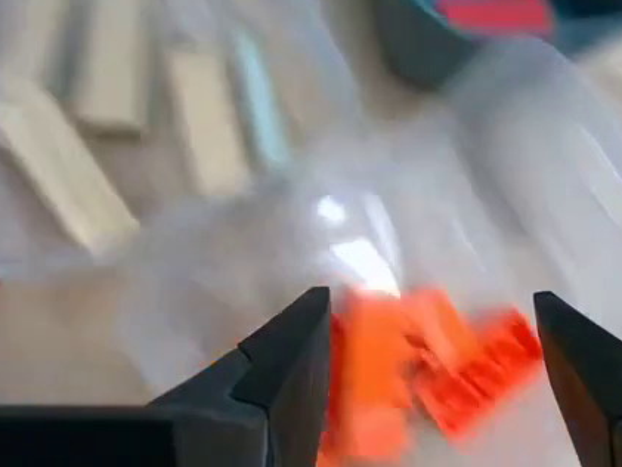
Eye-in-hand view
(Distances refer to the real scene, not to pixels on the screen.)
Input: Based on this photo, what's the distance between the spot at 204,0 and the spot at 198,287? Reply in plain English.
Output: About 0.155 metres, straight-line.
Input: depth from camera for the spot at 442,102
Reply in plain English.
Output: Estimated at 0.267 metres.
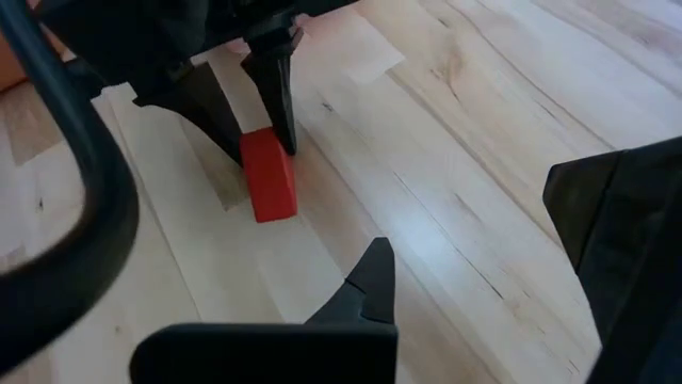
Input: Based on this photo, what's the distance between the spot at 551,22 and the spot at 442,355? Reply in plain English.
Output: About 0.251 metres, straight-line.
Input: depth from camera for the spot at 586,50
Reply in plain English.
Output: Estimated at 0.245 metres.
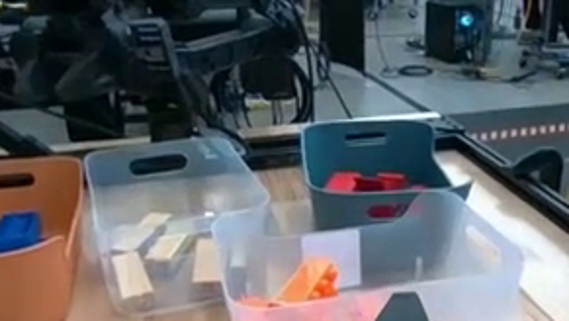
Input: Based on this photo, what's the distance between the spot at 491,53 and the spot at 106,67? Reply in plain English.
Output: About 4.775 metres, straight-line.
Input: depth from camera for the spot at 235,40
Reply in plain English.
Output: Estimated at 0.813 metres.
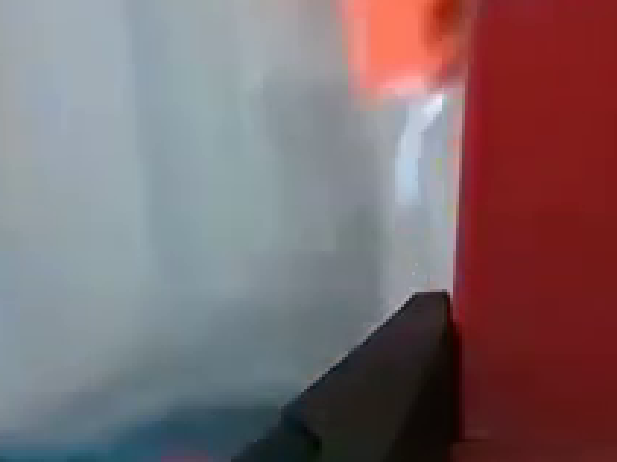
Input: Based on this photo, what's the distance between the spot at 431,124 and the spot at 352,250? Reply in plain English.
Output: About 0.043 metres, straight-line.
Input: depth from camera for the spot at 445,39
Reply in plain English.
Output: Estimated at 0.223 metres.
